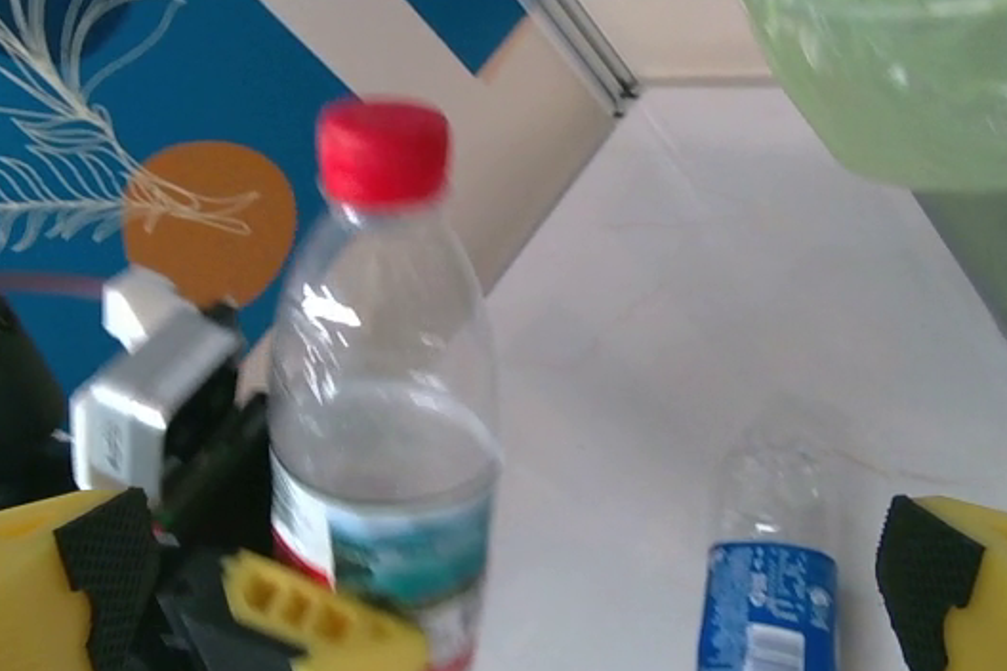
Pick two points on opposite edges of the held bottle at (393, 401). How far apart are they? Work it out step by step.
Real size ~ 6.4 cm
Edge pixels: (269, 401), (496, 401)
Size in the image = 496 - 269 = 227 px
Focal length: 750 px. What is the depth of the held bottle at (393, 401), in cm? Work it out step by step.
Depth = focal length * real size / size in the image = 750 * 6.4 / 227 = 21.1 cm
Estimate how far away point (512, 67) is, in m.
0.838
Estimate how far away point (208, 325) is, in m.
0.230
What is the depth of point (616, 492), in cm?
51.3
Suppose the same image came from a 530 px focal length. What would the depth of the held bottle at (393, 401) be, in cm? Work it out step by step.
Depth = focal length * real size / size in the image = 530 * 6.4 / 227 = 14.9 cm
